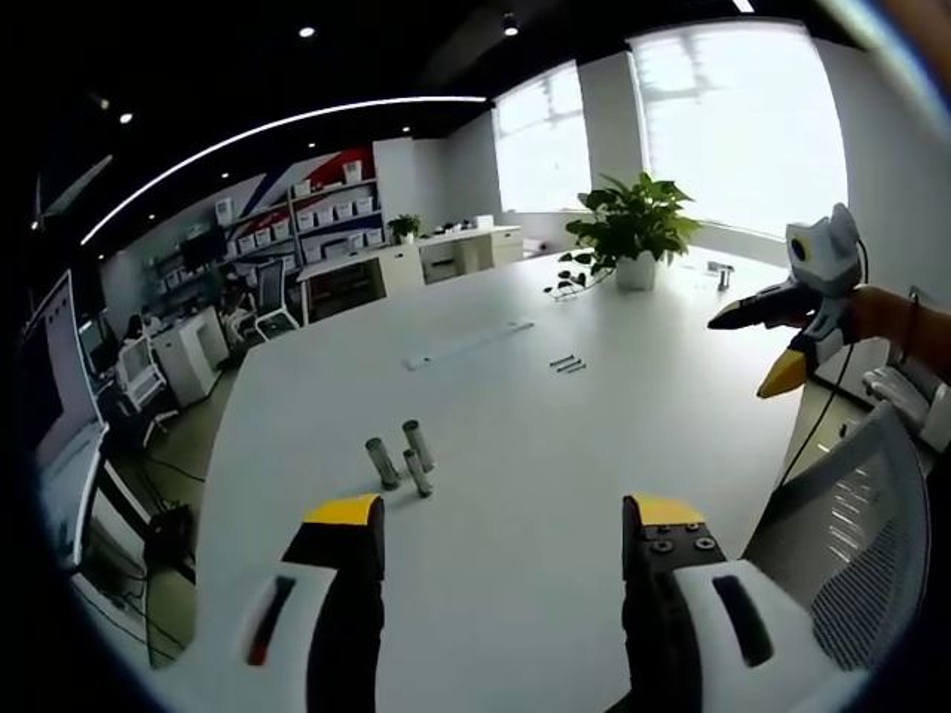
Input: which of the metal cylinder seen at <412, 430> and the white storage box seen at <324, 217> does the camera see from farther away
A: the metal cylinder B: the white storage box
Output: B
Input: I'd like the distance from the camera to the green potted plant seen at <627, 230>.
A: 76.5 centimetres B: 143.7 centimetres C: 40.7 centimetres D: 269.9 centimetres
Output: A
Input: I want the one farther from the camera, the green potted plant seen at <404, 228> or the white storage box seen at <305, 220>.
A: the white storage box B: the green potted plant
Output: A
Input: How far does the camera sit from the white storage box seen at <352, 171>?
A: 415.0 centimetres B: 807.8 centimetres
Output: A
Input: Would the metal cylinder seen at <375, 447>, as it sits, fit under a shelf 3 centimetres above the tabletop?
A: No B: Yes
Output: A
